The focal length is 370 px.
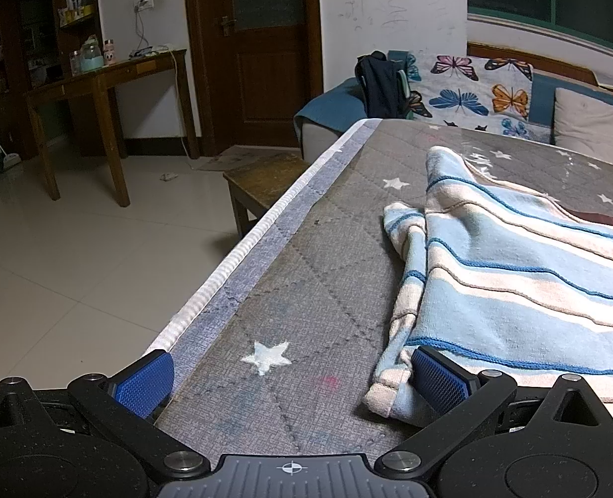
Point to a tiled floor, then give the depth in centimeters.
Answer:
[21, 277], 141.0 centimeters

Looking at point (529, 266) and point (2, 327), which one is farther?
point (2, 327)

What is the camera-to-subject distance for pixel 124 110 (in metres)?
2.48

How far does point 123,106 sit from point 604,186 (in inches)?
116.08

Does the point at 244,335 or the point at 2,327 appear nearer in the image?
the point at 244,335

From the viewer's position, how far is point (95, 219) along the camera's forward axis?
1.82m

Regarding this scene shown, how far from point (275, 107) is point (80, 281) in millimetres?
1667

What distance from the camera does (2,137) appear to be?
10.182 feet

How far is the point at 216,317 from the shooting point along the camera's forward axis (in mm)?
198

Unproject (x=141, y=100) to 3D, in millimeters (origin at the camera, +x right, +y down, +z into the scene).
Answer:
(-1206, -1107, 2397)

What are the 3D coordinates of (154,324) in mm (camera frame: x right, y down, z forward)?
(-512, 252, 1161)

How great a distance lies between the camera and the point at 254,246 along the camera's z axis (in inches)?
10.01

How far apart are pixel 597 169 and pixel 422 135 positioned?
0.27 m

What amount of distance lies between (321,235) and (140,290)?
1.24m

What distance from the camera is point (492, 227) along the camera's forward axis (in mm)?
202

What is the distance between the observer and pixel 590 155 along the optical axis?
1295 mm

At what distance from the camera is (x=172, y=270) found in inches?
55.36

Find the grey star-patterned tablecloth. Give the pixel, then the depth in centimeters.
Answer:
(294, 296), 21.0 centimeters

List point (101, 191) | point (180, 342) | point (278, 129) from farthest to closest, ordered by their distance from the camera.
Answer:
point (278, 129), point (101, 191), point (180, 342)
